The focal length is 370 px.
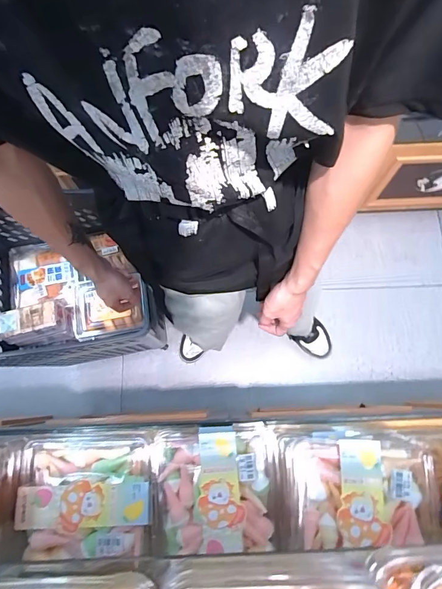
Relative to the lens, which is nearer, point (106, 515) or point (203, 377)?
point (106, 515)

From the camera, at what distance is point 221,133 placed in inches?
10.86

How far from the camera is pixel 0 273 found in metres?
0.96

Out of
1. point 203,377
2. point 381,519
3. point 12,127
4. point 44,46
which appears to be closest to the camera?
point 44,46

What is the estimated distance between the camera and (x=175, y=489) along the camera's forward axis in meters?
0.59

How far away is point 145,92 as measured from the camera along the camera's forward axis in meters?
0.23

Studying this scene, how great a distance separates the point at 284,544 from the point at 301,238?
455mm

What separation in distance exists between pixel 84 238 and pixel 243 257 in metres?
0.22

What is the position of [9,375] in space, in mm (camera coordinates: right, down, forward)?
(-721, 275, 1276)

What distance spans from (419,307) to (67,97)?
4.398 ft

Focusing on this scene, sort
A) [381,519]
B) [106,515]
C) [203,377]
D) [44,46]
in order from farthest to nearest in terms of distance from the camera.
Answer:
[203,377]
[106,515]
[381,519]
[44,46]

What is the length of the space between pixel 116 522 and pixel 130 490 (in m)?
0.05

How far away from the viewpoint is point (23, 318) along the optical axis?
2.959 ft

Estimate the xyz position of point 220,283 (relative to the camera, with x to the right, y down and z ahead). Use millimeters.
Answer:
(0, -17, 544)

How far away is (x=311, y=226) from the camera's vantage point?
414 millimetres

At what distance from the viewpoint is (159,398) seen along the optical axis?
121.2 cm

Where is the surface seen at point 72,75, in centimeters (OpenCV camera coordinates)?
(-8.0, -11.8, 19.8)

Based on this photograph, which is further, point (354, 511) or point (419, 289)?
point (419, 289)

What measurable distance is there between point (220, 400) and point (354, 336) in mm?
511

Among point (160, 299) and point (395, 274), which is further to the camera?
point (395, 274)

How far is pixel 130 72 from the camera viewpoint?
0.696ft

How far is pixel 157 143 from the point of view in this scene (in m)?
0.26

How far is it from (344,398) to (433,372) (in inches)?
12.47
